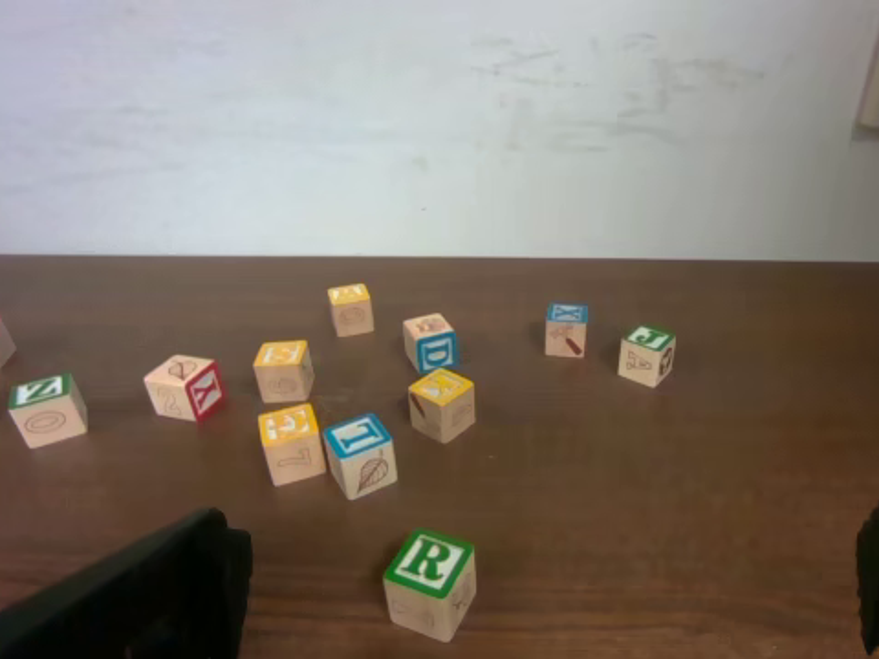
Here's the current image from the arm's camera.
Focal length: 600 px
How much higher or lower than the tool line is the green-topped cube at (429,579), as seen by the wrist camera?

Down by 0.129 m

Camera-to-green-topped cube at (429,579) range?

Approx. 0.250 m

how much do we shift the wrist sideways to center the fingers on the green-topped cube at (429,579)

Left by 0.041 m

